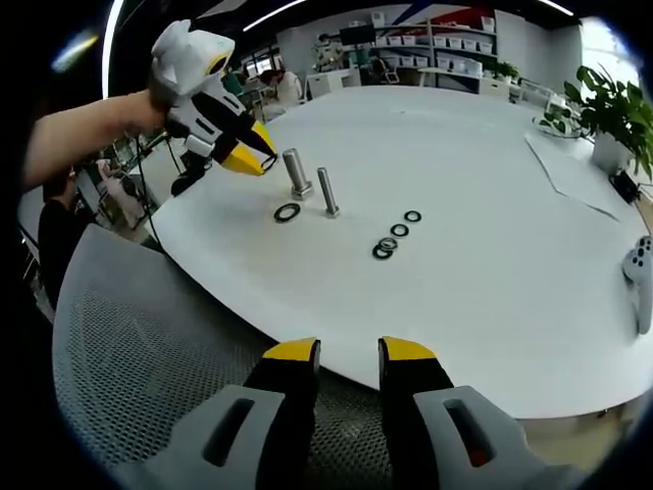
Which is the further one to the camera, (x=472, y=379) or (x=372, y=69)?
(x=372, y=69)

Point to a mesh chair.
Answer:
[152,347]

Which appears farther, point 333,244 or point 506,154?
point 506,154

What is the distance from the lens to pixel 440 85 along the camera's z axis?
2663 mm

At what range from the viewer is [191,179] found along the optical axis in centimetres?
45.3

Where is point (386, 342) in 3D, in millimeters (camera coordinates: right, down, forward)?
(25, 50, 101)

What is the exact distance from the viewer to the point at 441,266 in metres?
0.179

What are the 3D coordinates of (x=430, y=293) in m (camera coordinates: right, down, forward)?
(0.077, 0.040, 0.165)

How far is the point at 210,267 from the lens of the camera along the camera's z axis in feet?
0.771

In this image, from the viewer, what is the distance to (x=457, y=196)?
236mm

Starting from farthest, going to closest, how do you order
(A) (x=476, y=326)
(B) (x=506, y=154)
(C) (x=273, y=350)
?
(B) (x=506, y=154)
(A) (x=476, y=326)
(C) (x=273, y=350)

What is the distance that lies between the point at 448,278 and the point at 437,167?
7.56 inches

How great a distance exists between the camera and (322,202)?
0.272 meters

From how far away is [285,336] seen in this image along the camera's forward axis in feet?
0.538

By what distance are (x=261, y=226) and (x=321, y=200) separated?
0.279 ft

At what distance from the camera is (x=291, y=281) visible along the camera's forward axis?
0.658 ft

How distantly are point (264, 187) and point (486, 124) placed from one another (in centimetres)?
56.5

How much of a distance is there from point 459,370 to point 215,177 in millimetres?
555
